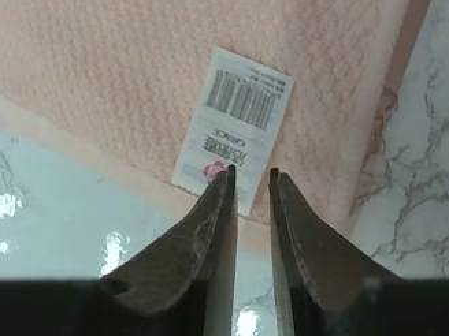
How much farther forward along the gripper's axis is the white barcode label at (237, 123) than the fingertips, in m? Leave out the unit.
0.036
